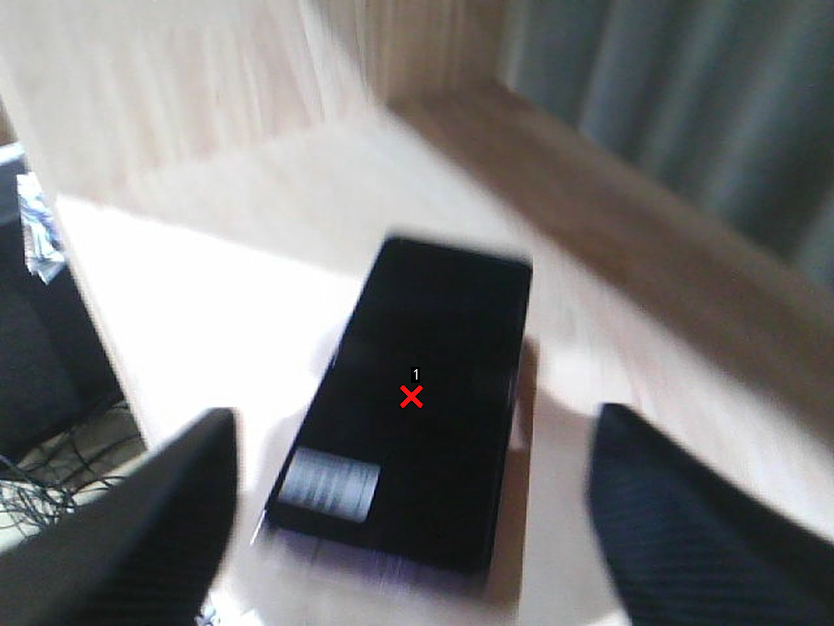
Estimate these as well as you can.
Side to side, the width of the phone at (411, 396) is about 8 cm.
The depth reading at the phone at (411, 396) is 25 cm.
